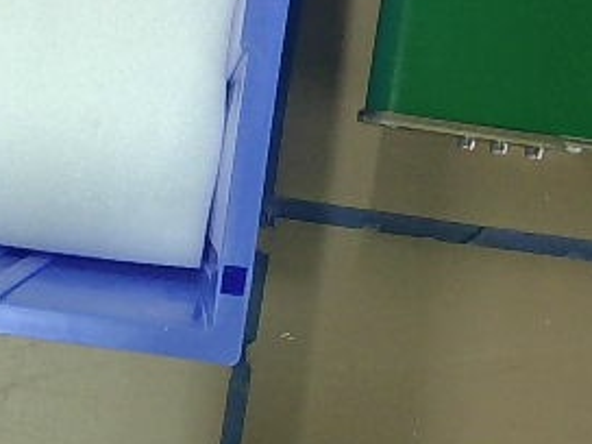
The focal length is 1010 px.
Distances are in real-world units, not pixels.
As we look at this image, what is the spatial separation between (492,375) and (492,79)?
0.155 m

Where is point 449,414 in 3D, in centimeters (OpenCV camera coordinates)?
(7.4, 9.3, 49.9)

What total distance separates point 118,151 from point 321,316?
128mm

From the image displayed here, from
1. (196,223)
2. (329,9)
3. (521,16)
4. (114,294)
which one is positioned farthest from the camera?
(329,9)

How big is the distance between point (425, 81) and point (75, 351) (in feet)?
0.684

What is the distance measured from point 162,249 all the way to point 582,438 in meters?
0.226

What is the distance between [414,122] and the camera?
1.379 feet

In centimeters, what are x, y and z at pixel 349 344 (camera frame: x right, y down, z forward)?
(2.5, 5.9, 49.3)

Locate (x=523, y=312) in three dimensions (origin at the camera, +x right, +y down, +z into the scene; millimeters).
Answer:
(109, 43, 500)

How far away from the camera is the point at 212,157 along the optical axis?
1.483 feet

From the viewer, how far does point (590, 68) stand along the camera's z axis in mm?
425

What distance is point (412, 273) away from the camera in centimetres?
49.4

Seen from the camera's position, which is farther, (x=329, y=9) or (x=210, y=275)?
(x=329, y=9)

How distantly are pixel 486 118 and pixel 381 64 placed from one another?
4.8 cm

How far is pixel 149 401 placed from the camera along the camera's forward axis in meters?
0.484

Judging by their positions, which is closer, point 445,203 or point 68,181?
point 68,181

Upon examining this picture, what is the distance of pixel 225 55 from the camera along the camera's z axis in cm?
45.0

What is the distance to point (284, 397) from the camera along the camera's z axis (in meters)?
0.491

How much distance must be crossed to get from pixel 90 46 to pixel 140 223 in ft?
0.270

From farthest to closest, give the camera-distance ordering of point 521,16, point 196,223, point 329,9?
point 329,9
point 196,223
point 521,16

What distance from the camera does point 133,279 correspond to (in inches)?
17.32

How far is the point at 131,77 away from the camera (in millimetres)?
446

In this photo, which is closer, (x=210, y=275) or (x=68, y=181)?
(x=210, y=275)
